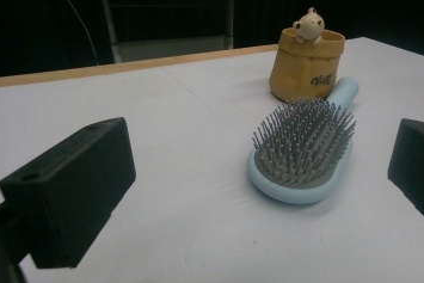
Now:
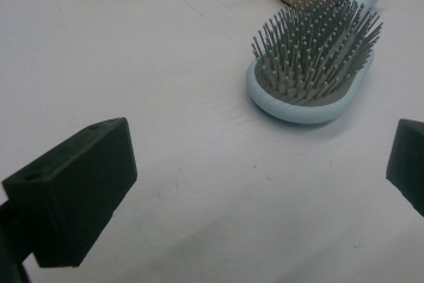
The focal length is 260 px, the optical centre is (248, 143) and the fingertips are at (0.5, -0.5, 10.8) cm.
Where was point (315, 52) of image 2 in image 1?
[303, 145]
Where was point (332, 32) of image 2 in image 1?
[316, 130]
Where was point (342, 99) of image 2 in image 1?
[328, 183]
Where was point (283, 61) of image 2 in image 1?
[278, 152]
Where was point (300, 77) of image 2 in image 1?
[292, 165]
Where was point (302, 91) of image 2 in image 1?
[294, 176]
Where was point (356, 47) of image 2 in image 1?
[335, 141]
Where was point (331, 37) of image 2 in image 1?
[315, 134]
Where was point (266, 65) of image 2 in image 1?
[264, 154]
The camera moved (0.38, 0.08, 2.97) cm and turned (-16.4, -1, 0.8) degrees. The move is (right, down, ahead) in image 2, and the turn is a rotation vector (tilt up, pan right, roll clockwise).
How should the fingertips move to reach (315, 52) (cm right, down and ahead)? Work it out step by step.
Same point in image 1: (303, 145)
Lens distortion: small
Without the rotation = (303, 145) rotated by (16.4, 1, -0.8) degrees = (310, 68)
Parallax in y = 68 - 52 = 16 px
Pixels from centre = 68 - 143 = -75 px
Depth = (focal length * move down - pixels from centre * move ahead) / parallax = (260 * 0.08 - (-75) * 2.97) / 16 = (20.8 - (-222.75)) / 16 = 243.55 / 16 = 15.2 cm
Right of the camera = (x - centre x) * depth / focal length = (315 - 248) * 15.2 / 260 = 3.9 cm
Down from the camera = (y - centre y) * depth / focal length = (52 - 143) * 15.2 / 260 = -5.3 cm
Offset = (right, down, depth) - fingertips = (3.9, -5.3, 15.2) - (0.5, -0.5, 10.8) = (3.4, -4.8, 4.4) cm
Would closing now pinch that exact spot? no
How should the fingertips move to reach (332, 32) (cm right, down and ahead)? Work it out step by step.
Same point in image 1: (316, 130)
Lens distortion: small
Without the rotation = (316, 130) rotated by (16.4, 1, -0.8) degrees = (324, 51)
Parallax in y = 51 - 32 = 19 px
Pixels from centre = 51 - 143 = -92 px
Depth = (focal length * move down - pixels from centre * move ahead) / parallax = (260 * 0.08 - (-92) * 2.97) / 19 = (20.8 - (-273.24)) / 19 = 294.04 / 19 = 15.5 cm
Right of the camera = (x - centre x) * depth / focal length = (332 - 248) * 15.5 / 260 = 5.0 cm
Down from the camera = (y - centre y) * depth / focal length = (32 - 143) * 15.5 / 260 = -6.6 cm
Offset = (right, down, depth) - fingertips = (5.0, -6.6, 15.5) - (0.5, -0.5, 10.8) = (4.5, -6.1, 4.7) cm
Would closing now pinch that exact spot? no
